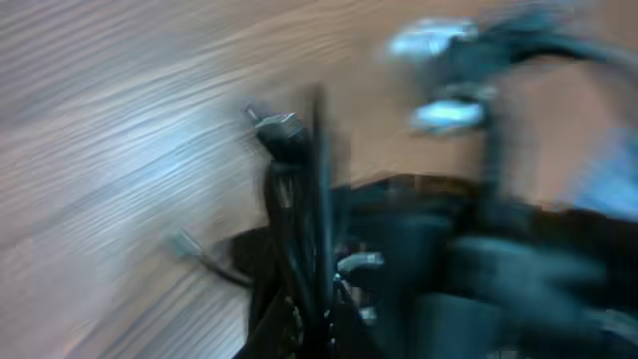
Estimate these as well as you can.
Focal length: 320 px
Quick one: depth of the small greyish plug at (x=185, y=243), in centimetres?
28.9 cm

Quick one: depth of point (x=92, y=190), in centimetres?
26.4 cm

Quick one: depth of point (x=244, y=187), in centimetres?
31.5 cm

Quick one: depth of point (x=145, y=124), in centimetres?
28.4 cm

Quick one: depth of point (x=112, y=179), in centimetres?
27.0 cm

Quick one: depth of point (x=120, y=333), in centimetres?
26.3 cm

